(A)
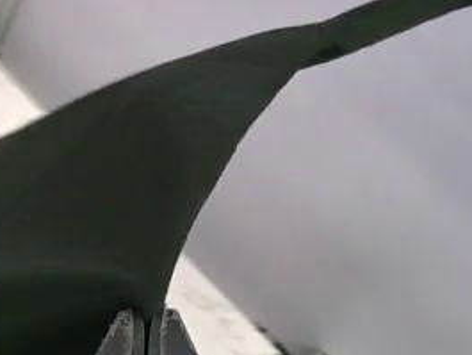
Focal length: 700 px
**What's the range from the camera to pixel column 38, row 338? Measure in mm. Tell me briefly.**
About 180 mm.

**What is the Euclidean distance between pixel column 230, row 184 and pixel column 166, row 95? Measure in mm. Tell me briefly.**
About 804 mm apart.

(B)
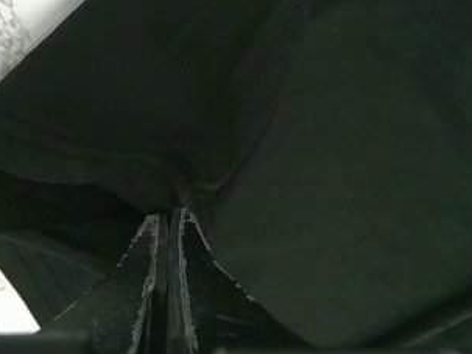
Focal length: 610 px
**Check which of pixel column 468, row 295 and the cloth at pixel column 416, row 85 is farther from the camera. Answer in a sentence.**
I'd go with pixel column 468, row 295.

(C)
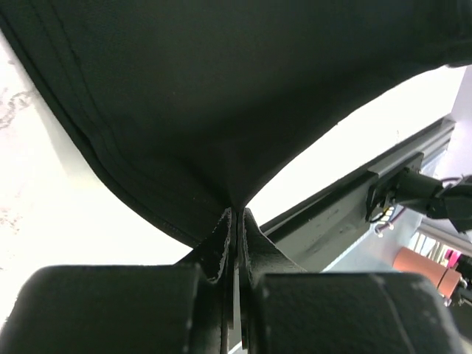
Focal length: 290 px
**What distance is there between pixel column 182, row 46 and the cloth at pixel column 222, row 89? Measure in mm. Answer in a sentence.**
It's about 39 mm.

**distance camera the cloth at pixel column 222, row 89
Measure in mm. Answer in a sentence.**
It's roughly 193 mm from the lens.

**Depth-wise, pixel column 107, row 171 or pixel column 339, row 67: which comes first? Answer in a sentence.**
The nearer one is pixel column 107, row 171.

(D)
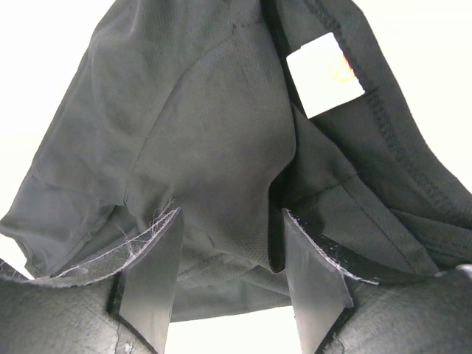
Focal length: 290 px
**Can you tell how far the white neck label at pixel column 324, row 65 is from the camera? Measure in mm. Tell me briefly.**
Depth: 129 mm.

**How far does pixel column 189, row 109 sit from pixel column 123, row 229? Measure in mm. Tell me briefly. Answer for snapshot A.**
roughly 47 mm

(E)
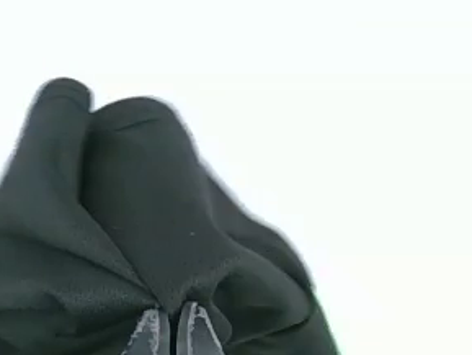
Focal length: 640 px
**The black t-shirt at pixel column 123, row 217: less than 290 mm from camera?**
yes

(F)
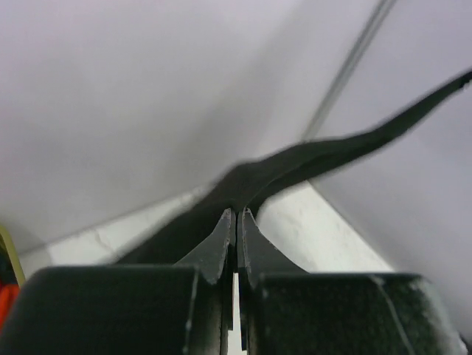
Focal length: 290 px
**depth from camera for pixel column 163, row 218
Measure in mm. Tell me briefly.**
Roughly 706 mm.

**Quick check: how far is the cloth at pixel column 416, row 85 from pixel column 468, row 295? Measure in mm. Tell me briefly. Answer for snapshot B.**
Best guess: 105 mm.

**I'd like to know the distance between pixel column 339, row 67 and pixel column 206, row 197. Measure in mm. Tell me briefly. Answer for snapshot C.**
About 167 mm.

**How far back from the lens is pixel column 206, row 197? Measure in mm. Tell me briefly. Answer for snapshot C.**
Somewhere near 193 mm.

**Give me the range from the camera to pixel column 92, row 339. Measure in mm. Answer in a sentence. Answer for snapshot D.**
It's 61 mm away.

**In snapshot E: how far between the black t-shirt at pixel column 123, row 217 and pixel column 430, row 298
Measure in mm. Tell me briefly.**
Around 568 mm.

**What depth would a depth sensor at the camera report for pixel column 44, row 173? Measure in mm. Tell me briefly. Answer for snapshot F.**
Depth: 454 mm.

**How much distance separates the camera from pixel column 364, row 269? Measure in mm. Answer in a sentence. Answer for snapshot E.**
It's 657 mm away.

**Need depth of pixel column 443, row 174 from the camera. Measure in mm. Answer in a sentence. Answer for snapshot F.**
The depth is 697 mm.

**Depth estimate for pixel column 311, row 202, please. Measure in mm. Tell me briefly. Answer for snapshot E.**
Around 554 mm.

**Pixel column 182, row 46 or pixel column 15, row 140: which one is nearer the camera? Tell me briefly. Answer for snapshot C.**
Pixel column 15, row 140, by the look of it.

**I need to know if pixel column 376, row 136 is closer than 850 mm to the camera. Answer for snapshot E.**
yes

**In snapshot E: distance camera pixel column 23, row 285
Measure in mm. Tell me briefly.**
Looks like 167 mm.

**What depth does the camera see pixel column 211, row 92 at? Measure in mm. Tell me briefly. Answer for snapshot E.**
441 mm or so.

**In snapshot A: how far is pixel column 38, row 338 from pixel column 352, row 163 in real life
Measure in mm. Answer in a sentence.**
They're about 782 mm apart.

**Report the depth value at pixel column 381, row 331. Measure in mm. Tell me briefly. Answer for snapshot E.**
Around 638 mm.

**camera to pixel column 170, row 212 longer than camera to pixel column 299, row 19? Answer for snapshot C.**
no

